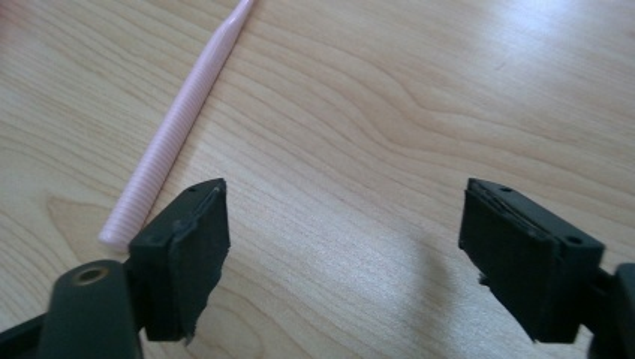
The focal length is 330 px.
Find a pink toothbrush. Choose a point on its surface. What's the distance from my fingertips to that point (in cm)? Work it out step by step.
Where the fingertips would meet: pixel (342, 198), depth ≈ 11.2 cm
Pink toothbrush: pixel (125, 223), depth ≈ 11.9 cm
Ahead = object depth - fingertip depth = 11.9 - 11.2 = 0.7 cm
Right of the fingertips ≈ -7.9 cm
Down from the fingertips ≈ 1.0 cm
Total distance = √(ahead² + right² + down²) = √(0.7² + (-7.9)² + 1.0²) = 8.0 cm
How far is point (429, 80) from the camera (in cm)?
15.7
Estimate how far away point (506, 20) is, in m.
0.18
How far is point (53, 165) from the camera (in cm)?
13.5
